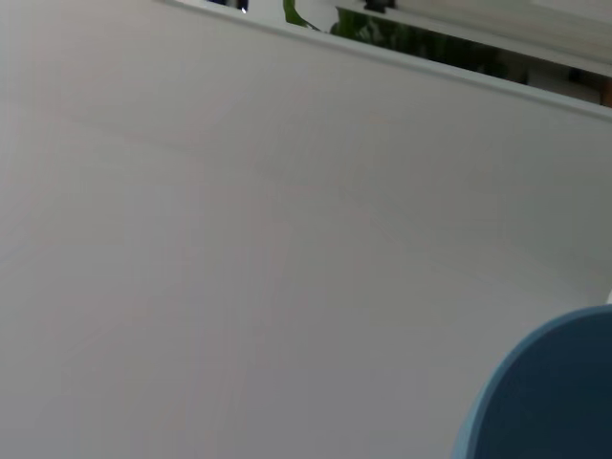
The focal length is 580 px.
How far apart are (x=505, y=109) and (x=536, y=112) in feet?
0.188

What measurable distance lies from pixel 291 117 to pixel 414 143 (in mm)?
193

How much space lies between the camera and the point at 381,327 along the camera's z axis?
62.5 centimetres

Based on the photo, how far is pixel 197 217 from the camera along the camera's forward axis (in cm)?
69.8

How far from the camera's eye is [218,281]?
2.066ft

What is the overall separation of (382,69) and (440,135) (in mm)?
195

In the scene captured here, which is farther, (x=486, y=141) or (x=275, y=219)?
(x=486, y=141)

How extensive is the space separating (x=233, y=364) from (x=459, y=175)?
46.5cm

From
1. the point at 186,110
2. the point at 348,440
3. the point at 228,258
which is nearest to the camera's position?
the point at 348,440

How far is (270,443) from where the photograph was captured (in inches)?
19.86

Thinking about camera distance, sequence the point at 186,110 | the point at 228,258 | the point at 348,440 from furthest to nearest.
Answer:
1. the point at 186,110
2. the point at 228,258
3. the point at 348,440

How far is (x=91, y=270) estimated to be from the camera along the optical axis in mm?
618

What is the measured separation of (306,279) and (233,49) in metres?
0.520

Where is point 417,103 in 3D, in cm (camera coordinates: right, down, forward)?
(19.7, -21.5, 97.8)

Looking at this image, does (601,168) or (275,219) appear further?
(601,168)

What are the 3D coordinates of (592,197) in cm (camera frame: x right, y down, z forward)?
(42.6, -5.0, 85.6)

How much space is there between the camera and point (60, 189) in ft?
2.290

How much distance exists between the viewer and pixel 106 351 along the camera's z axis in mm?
553

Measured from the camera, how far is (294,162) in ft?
2.660

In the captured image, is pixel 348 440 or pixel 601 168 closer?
pixel 348 440

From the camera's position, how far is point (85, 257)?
62.8cm

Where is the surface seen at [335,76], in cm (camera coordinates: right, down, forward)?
(6.1, -26.6, 99.6)

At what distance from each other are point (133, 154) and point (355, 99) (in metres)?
0.381
